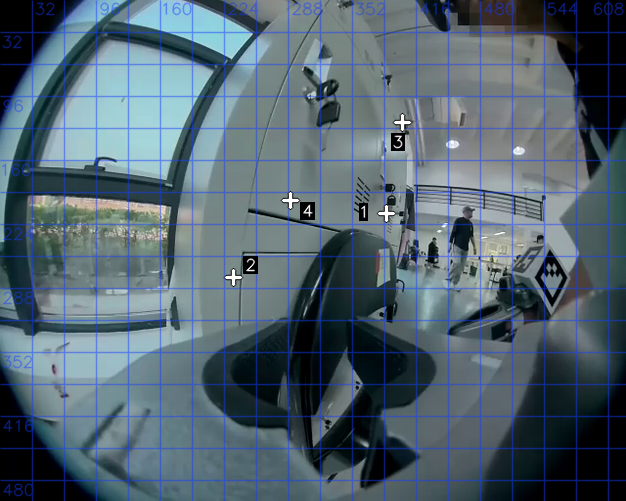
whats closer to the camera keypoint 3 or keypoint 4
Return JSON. {"estimate": "keypoint 4"}
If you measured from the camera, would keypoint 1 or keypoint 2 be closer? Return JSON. {"estimate": "keypoint 2"}
